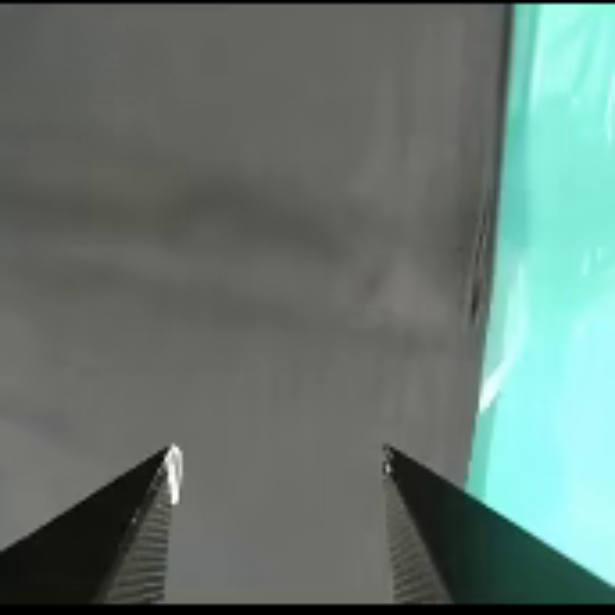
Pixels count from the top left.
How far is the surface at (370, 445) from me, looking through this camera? 28.3 centimetres
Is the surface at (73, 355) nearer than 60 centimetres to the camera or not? yes
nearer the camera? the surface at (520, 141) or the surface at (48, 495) the surface at (520, 141)
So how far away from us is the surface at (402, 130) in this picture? 23.9 centimetres
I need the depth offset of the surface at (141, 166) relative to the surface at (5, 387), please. -4.9 centimetres
